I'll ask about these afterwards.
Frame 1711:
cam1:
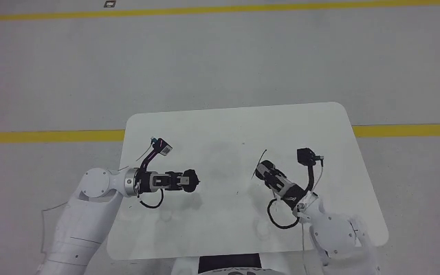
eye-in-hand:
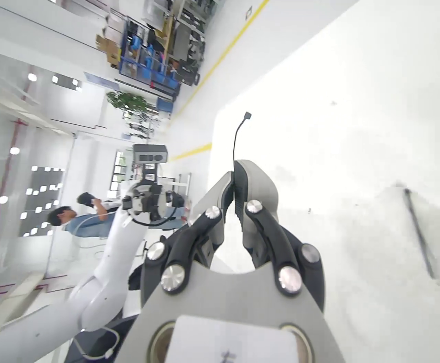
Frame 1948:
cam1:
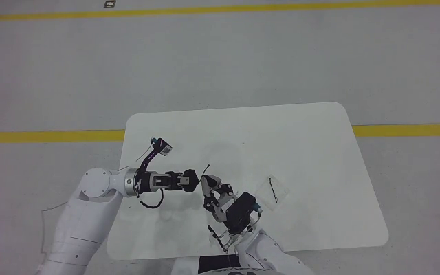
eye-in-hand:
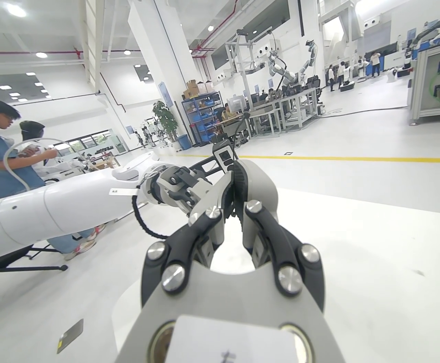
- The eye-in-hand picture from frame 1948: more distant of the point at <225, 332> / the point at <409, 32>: The point at <409, 32>
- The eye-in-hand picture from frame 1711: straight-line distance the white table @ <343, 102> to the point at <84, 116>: 7871 mm
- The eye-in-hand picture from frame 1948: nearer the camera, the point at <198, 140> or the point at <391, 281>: The point at <391, 281>
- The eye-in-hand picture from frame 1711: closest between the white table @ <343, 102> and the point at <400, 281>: The point at <400, 281>
